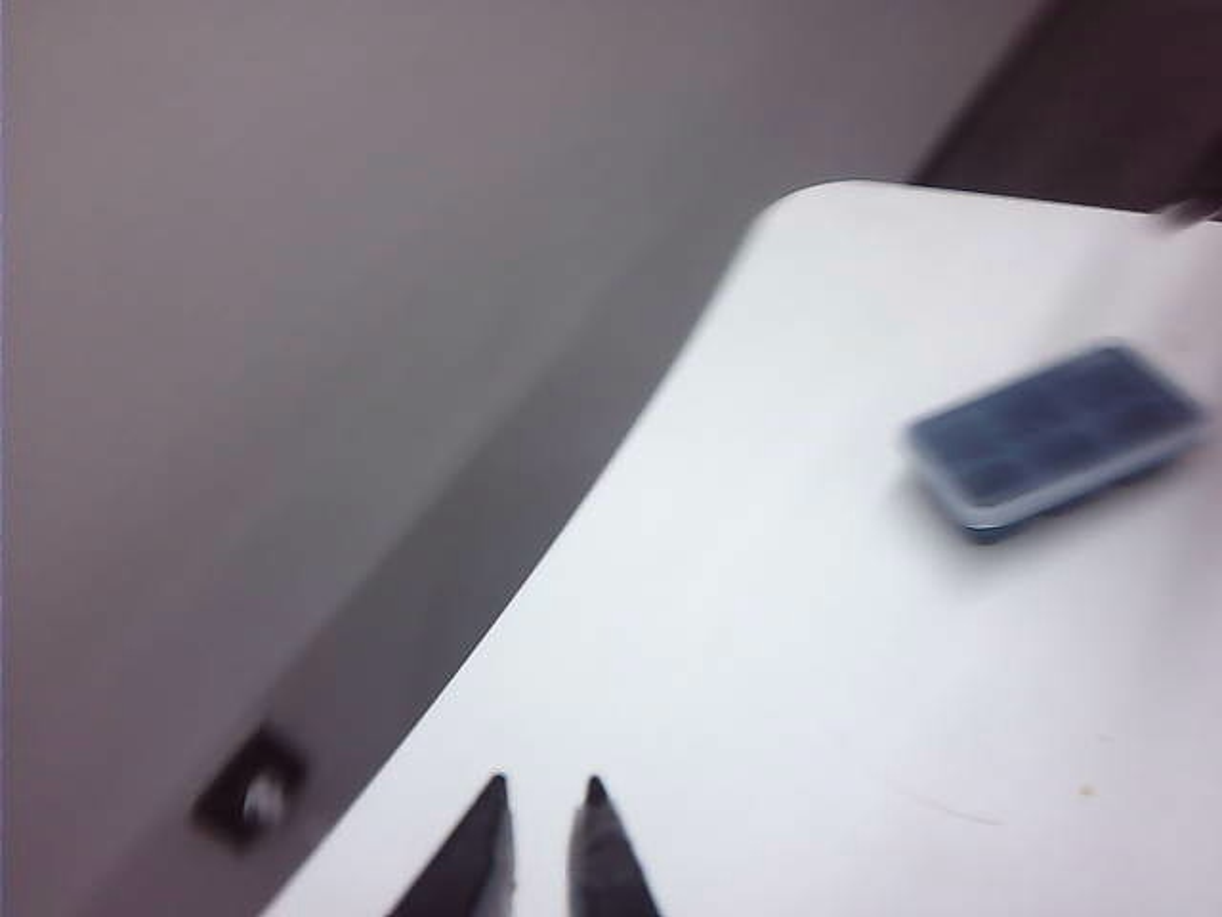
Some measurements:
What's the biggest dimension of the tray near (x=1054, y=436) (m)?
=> 0.119 meters
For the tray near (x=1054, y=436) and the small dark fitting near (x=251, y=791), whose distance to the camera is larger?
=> the small dark fitting
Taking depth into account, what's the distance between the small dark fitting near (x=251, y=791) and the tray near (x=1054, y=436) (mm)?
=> 695 millimeters
